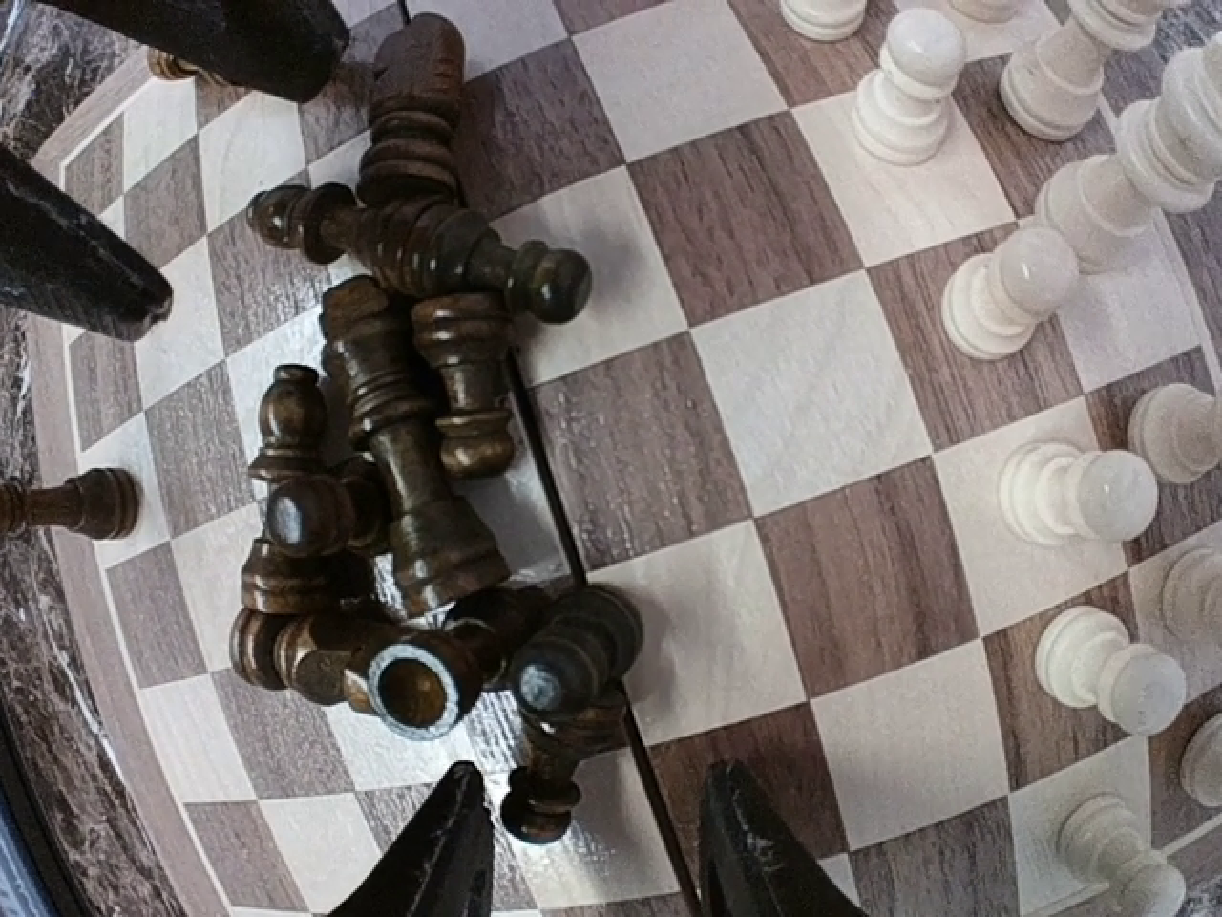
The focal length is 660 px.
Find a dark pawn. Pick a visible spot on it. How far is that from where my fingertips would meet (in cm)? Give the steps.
Where the fingertips would meet: pixel (595, 792), depth ≈ 9.4 cm
Dark pawn: pixel (587, 648), depth ≈ 8.0 cm
Forward = object depth − fingertip depth = 8.0 − 9.4 = -1.4 cm
Right of the fingertips ≈ -0.1 cm
Down from the fingertips ≈ -2.8 cm
Total distance = √(forward² + right² + down²) = √((-1.4)² + (-0.1)² + (-2.8)²) = 3.1 cm
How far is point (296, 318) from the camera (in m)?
0.116
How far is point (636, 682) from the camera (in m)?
0.100
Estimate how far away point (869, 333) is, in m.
0.094
